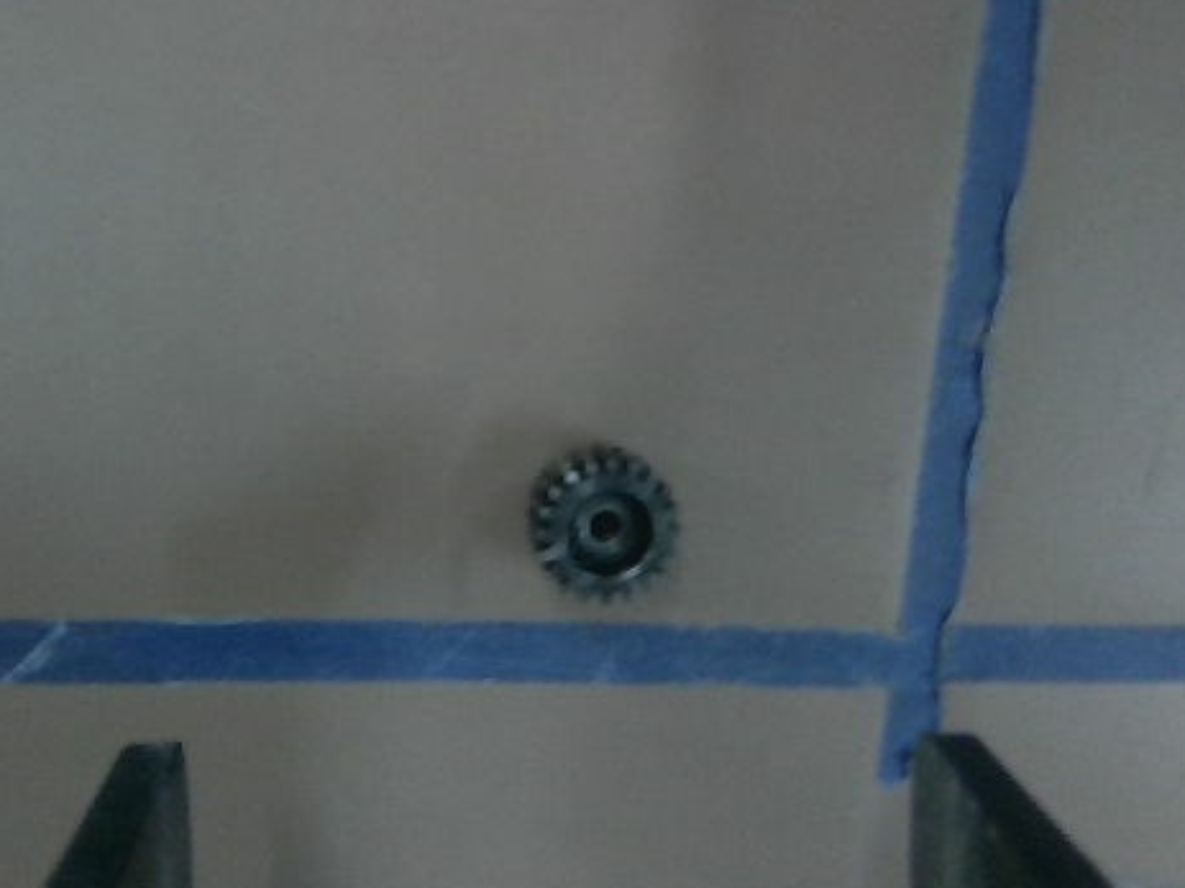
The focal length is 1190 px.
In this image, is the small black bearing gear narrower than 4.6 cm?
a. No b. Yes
b
